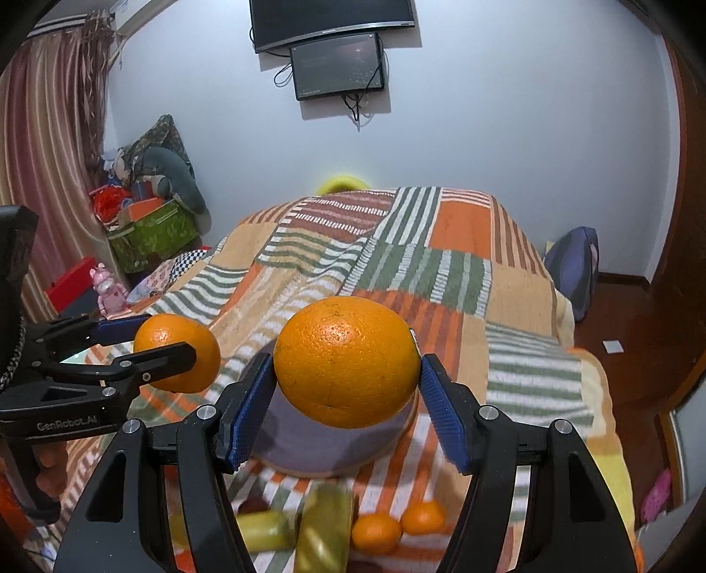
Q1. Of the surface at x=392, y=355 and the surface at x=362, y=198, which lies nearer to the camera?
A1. the surface at x=392, y=355

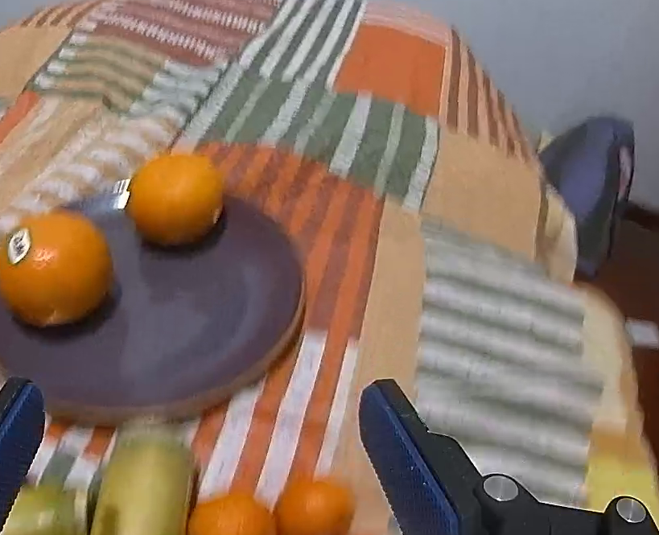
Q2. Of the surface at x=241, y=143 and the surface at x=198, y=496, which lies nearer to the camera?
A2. the surface at x=198, y=496

